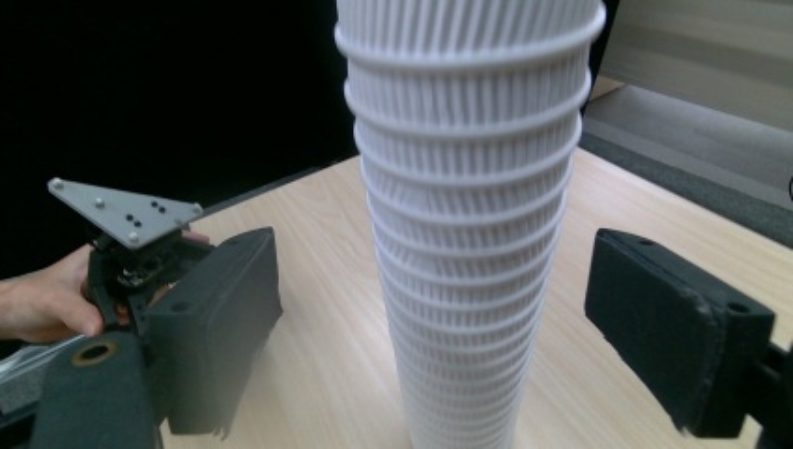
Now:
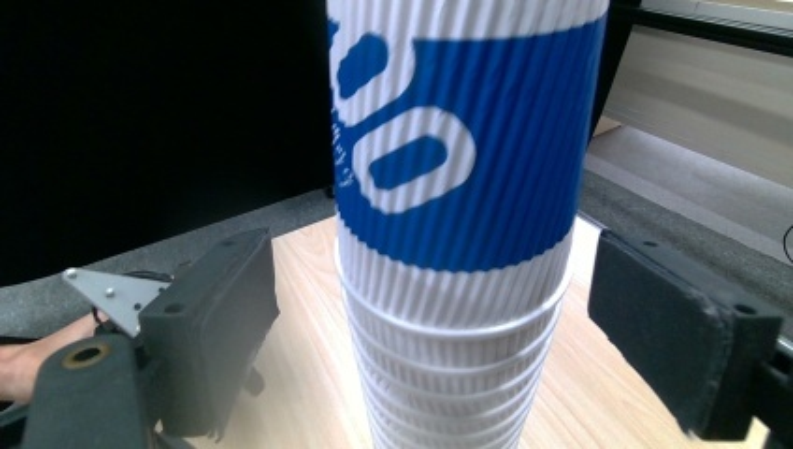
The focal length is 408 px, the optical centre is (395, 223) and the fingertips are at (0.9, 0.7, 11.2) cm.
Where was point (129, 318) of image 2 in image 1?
[122, 229]
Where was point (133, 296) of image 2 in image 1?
[124, 208]
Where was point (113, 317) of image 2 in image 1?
[103, 226]
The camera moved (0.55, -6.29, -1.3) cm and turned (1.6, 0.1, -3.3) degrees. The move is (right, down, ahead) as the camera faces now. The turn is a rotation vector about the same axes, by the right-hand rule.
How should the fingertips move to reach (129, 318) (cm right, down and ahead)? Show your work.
Same point in image 1: (122, 229)
Lens distortion: small
Corrected for the turn = (122, 229) rotated by (-1.6, -0.1, 3.3) degrees = (121, 225)
Disparity in y = 225 - 318 = -93 px
Pixels from centre = 225 - 223 = 2 px
Depth = (focal length · move down - pixels from centre · move ahead) / disparity = (408 · (-6.29) - 2 · (-1.3)) / (-93) = (-2566.32 - (-2.6)) / (-93) = -2563.72 / (-93) = 27.6 cm
Right of the camera ≈ -18.2 cm
Down from the camera ≈ 6.5 cm
From the fingertips = (right, down, depth) - fingertips = (-18.2, 6.5, 27.6) - (0.9, 0.7, 11.2) = (-19.1, 5.8, 16.4) cm
Between the fingers? no
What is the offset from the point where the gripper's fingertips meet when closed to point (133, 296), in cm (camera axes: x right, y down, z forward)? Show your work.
Same point in image 1: (124, 208)
Lens distortion: small
Corrected for the turn = (124, 208) rotated by (-1.6, -0.1, 3.3) degrees = (124, 204)
Disparity in y = 204 - 296 = -92 px
Pixels from centre = 204 - 223 = -19 px
Depth = (focal length · move down - pixels from centre · move ahead) / disparity = (408 · (-6.29) - (-19) · (-1.3)) / (-92) = (-2566.32 - 24.7) / (-92) = -2591.02 / (-92) = 28.2 cm
Right of the camera ≈ -18.3 cm
Down from the camera ≈ 5.1 cm
From the fingertips = (right, down, depth) - fingertips = (-18.3, 5.1, 28.2) - (0.9, 0.7, 11.2) = (-19.2, 4.4, 17.0) cm
Between the fingers? no
